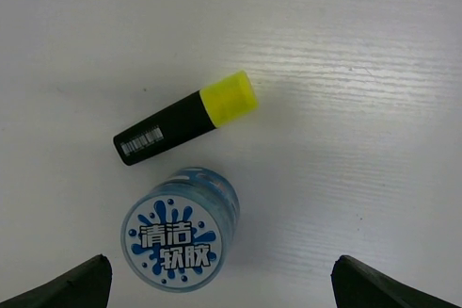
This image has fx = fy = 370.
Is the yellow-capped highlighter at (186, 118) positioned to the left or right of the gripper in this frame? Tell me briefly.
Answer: Relative to the end effector, the yellow-capped highlighter at (186, 118) falls on the left.
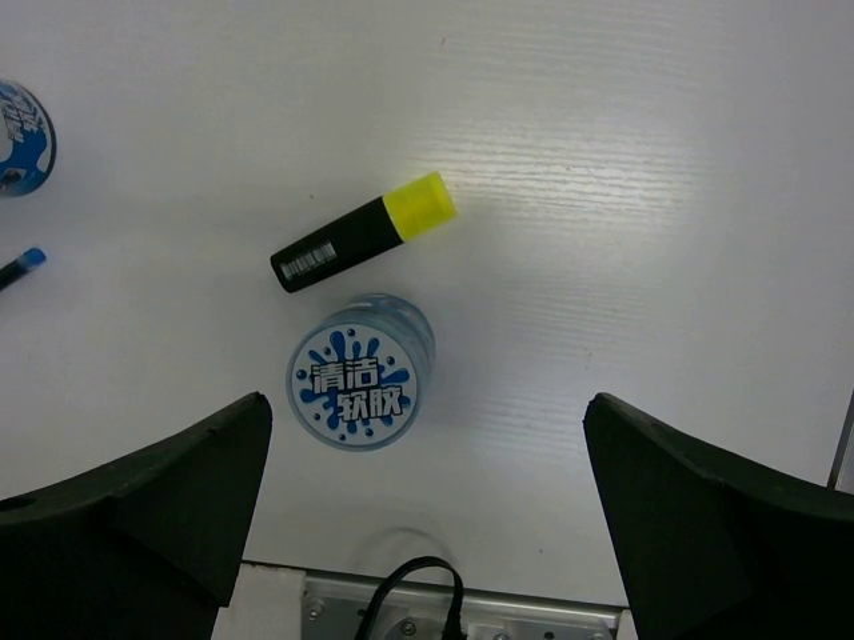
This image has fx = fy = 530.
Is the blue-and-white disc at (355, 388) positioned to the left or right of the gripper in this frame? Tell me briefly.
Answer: Relative to the end effector, the blue-and-white disc at (355, 388) falls on the left.
